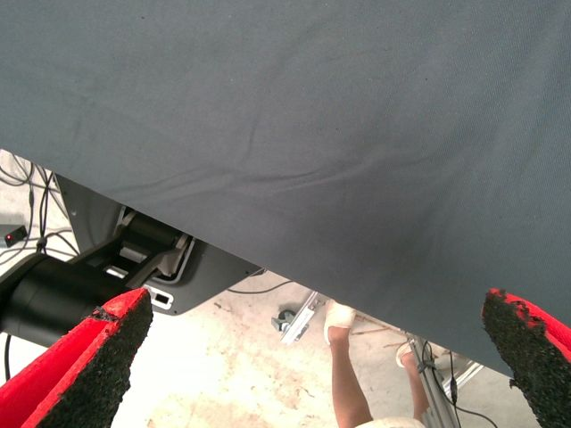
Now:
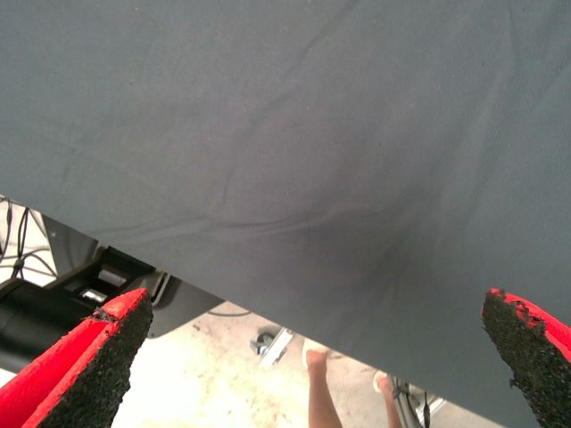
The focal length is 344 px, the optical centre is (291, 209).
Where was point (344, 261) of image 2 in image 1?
[383, 217]
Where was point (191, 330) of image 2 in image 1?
[212, 307]
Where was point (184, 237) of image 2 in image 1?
[207, 194]
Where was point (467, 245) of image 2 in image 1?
[522, 195]
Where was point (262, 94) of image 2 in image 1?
[291, 23]
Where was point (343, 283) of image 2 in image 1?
[381, 241]
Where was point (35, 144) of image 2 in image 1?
[43, 94]
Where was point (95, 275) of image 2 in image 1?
[117, 252]
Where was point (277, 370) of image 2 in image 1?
[299, 346]
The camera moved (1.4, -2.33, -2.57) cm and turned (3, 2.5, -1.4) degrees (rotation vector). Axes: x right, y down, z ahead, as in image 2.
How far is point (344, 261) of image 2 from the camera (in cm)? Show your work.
Match in image 1: (383, 217)
Lens distortion: small
Without the rotation = (383, 217) rotated by (-3, -2.5, 1.4) degrees = (367, 237)
Shift in y = 237 − 261 = -24 px
Pixels from centre = 237 − 209 = 28 px
Depth = (focal length × move down − pixels from centre × move ahead) ÷ shift = (344 × (-2.33) − 28 × (-2.57)) ÷ (-24) = (-801.52 − (-71.96)) ÷ (-24) = -729.56 ÷ (-24) = 30.4 cm
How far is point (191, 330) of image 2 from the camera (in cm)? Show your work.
Match in image 1: (212, 307)
Lens distortion: small
Without the rotation = (212, 307) rotated by (-3, -2.5, 1.4) degrees = (192, 326)
Shift in y = 326 − 330 = -4 px, too small to triangulate
Depth by eye ≈ 132.0 cm
